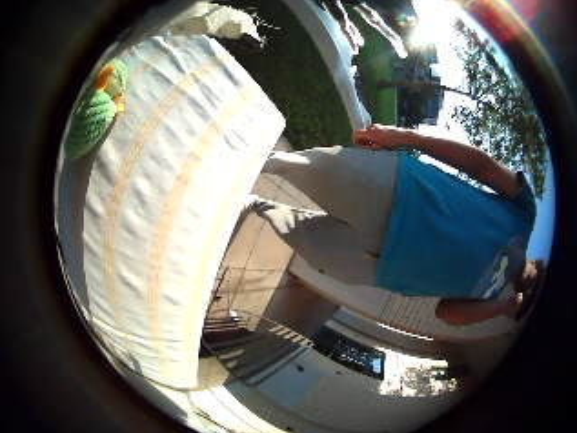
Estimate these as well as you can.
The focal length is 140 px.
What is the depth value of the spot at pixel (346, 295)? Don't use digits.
one hundred twenty-one centimetres
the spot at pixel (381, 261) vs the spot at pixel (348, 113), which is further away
the spot at pixel (348, 113)
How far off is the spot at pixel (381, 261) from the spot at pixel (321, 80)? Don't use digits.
one hundred ninety-seven centimetres
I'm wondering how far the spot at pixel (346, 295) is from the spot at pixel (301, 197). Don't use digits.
one hundred fifteen centimetres
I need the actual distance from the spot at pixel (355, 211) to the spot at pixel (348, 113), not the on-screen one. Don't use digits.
two hundred forty-nine centimetres
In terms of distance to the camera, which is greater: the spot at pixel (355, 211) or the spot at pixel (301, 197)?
the spot at pixel (301, 197)
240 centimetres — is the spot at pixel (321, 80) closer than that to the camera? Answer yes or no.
yes
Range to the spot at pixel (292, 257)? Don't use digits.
one hundred seventy centimetres
